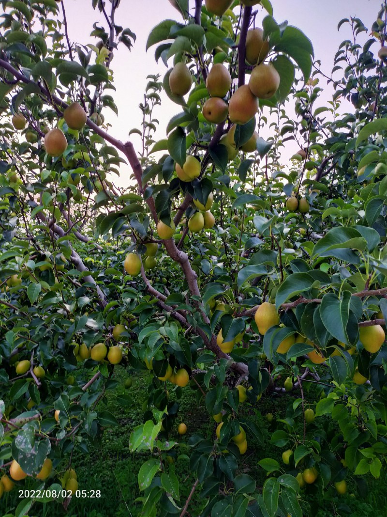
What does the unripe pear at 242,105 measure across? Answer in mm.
58 millimetres
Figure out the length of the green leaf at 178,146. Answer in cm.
8.6 centimetres
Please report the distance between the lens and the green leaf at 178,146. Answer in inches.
31.4 inches
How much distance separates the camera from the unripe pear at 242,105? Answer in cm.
72.6 centimetres
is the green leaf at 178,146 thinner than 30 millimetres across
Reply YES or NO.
NO
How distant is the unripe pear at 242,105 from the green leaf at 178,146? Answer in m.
0.163 metres
